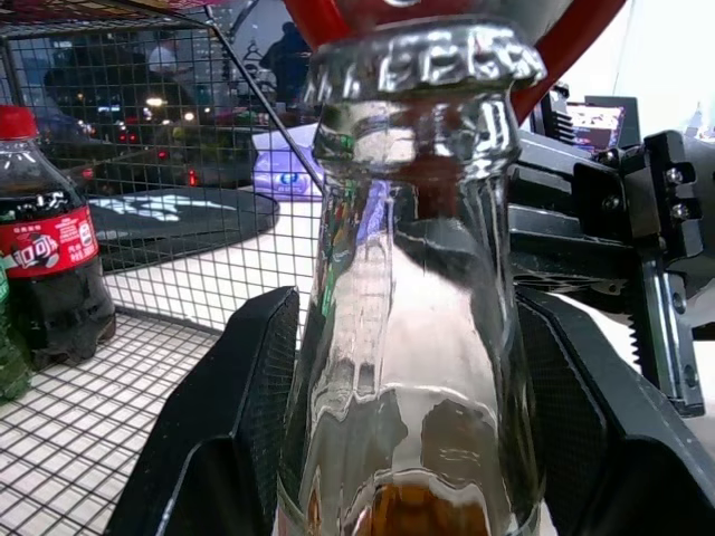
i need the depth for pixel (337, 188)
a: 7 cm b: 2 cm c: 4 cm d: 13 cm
a: 7 cm
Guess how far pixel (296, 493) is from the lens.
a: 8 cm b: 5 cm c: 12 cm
a: 8 cm
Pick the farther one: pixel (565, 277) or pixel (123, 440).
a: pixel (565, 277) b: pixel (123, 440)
b: pixel (123, 440)
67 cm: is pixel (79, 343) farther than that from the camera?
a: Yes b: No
b: No
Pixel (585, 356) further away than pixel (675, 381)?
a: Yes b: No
b: No
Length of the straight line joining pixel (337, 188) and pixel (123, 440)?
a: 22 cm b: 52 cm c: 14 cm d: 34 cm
a: 22 cm
